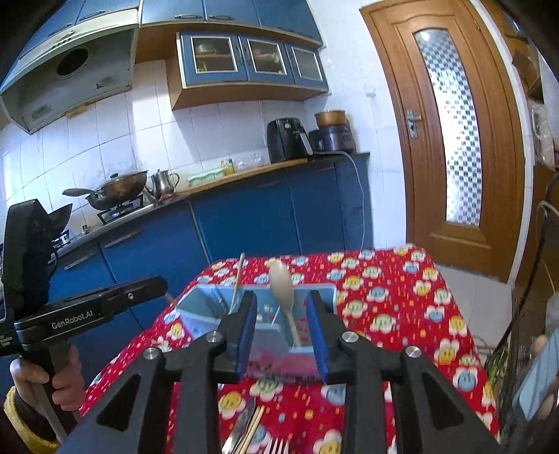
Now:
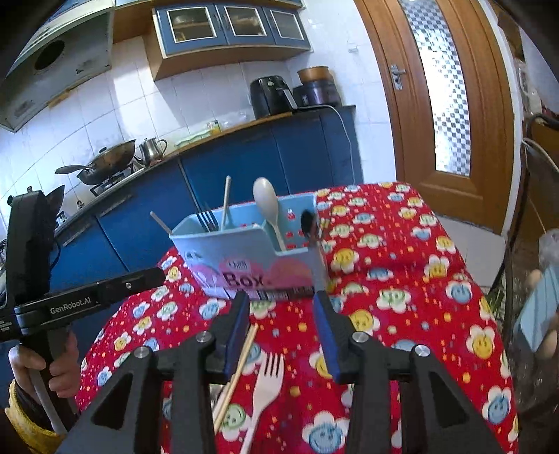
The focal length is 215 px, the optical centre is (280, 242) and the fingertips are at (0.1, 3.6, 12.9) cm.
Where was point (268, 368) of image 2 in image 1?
[272, 452]
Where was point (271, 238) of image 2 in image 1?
[285, 331]
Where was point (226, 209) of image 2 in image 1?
[237, 288]
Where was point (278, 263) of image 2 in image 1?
[290, 357]
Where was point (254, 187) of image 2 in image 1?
[270, 269]
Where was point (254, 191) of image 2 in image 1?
[270, 275]
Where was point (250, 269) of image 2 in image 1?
[260, 356]
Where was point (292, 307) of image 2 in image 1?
[299, 393]
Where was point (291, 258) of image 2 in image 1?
[304, 354]
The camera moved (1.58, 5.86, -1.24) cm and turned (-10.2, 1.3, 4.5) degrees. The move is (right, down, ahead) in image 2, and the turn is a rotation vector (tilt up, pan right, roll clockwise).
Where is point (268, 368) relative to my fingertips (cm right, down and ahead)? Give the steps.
Match in image 1: (272, 452)
Lens distortion: too large to triangulate
Depth ≈ 18.6 cm
Right of the camera ≈ -1.2 cm
Down from the camera ≈ 12.4 cm
Offset = (right, down, depth) − fingertips = (-1.2, 12.4, 18.6) − (0.1, 3.6, 12.9) = (-1.3, 8.8, 5.7) cm
Between the fingers? no
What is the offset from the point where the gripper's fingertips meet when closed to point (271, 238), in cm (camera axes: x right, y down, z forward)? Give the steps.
Match in image 1: (285, 331)
Lens distortion: too large to triangulate
Depth ≈ 25.7 cm
Right of the camera = (x − centre x) × depth / focal length = (271 − 280) × 25.7 / 215 = -1.1 cm
Down from the camera = (y − centre y) × depth / focal length = (238 − 242) × 25.7 / 215 = -0.5 cm
Offset = (right, down, depth) − fingertips = (-1.1, -0.5, 25.7) − (0.1, 3.6, 12.9) = (-1.2, -4.1, 12.8) cm
Between the fingers? no
